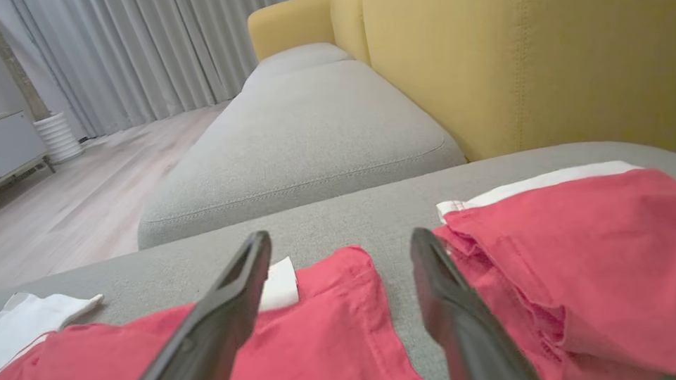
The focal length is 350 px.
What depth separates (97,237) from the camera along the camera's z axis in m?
1.340

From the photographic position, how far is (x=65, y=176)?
237.4cm

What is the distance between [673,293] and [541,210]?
7.8 cm

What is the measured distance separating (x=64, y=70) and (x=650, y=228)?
4266 millimetres

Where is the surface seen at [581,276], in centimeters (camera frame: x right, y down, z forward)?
(11.1, 3.9, 15.5)

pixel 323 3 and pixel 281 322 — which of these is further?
pixel 323 3

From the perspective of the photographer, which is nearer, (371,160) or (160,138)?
(371,160)

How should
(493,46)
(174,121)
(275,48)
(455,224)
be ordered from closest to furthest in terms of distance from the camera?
1. (455,224)
2. (493,46)
3. (275,48)
4. (174,121)

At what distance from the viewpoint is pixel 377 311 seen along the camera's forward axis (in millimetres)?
196

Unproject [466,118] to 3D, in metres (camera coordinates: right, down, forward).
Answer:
(0.218, -0.120, 0.597)

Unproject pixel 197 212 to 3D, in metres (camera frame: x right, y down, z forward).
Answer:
(-0.216, 0.034, 0.527)

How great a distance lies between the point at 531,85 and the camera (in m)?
0.469

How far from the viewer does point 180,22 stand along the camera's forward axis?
320.3 centimetres

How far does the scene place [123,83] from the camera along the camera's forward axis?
3.345 m

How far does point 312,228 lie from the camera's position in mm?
319

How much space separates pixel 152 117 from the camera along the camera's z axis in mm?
3505

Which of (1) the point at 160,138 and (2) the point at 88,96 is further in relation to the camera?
(2) the point at 88,96

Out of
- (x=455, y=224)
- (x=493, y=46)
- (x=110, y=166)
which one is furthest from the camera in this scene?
(x=110, y=166)

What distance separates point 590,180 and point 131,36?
386.8 cm

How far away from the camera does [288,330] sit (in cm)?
19.0

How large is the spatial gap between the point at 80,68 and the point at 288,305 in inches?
159.75

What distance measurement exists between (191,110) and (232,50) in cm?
71.9

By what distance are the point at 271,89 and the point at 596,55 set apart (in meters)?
0.882
